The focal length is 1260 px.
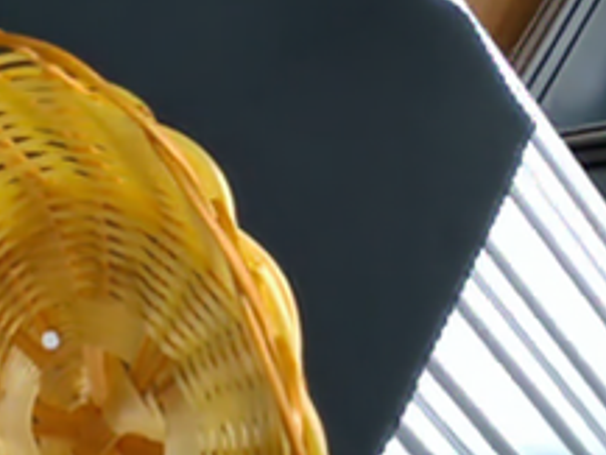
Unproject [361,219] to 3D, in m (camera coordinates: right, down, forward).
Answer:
(0.029, -0.004, 0.629)

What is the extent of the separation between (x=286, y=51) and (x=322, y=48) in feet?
0.081

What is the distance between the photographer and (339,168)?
2.038 feet

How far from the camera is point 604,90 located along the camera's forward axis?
2171 mm

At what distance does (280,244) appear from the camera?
1.935ft

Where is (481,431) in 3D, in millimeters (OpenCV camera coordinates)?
(96, 109, 682)

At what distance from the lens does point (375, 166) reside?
0.639 metres

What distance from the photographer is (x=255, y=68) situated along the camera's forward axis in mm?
590

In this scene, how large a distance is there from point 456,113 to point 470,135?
0.016m

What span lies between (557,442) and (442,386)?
10.5 centimetres

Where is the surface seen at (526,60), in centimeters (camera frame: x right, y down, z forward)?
(37.8, -28.4, 211.8)

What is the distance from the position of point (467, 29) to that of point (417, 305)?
0.161 meters

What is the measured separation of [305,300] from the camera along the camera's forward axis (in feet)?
1.961

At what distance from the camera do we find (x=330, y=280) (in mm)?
612

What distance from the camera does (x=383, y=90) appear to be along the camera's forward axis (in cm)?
64.9

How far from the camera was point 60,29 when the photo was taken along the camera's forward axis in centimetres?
52.0
